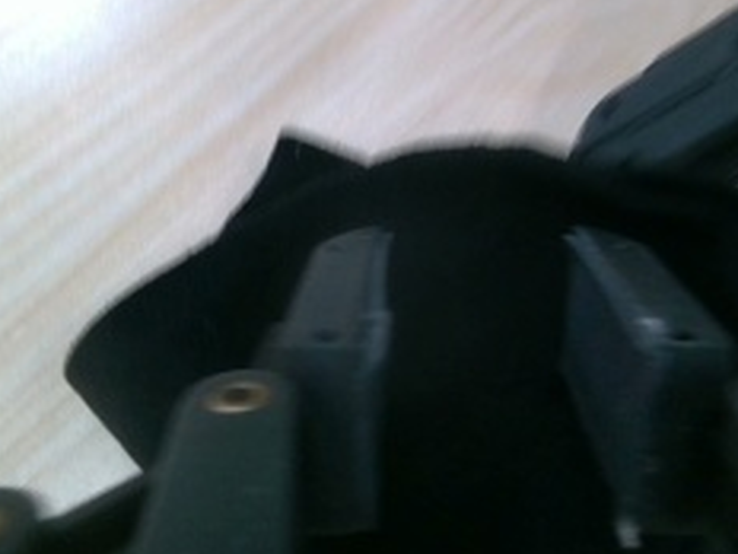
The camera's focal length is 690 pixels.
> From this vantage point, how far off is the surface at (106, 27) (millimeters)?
160 mm.
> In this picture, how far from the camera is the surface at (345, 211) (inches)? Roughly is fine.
5 in.
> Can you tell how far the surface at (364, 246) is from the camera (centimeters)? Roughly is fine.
10 cm.
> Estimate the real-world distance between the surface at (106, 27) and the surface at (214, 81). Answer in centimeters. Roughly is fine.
3 cm.
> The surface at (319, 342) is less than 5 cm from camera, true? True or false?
False.
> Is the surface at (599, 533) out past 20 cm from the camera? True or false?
False.
